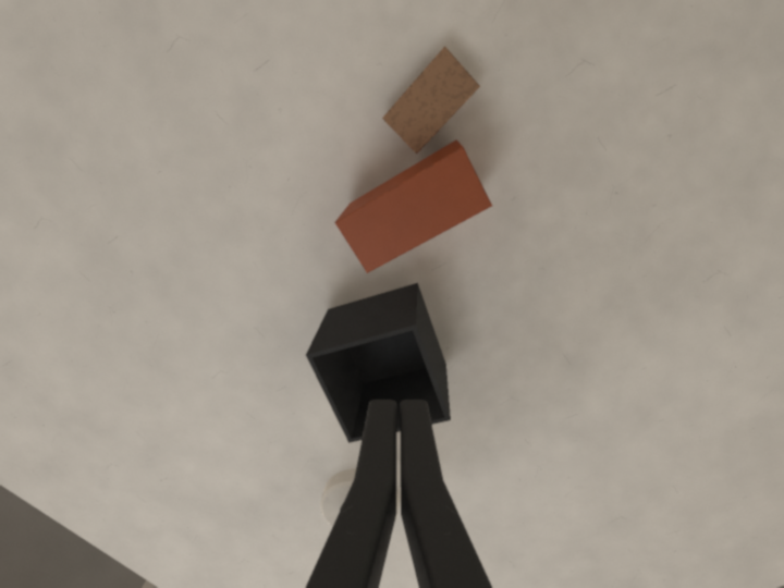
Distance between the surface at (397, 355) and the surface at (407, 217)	16.7 centimetres
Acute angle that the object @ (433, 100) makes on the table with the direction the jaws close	46 degrees
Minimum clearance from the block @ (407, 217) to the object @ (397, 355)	4.4 centimetres
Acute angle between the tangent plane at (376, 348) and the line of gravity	90 degrees
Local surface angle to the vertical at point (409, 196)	90 degrees
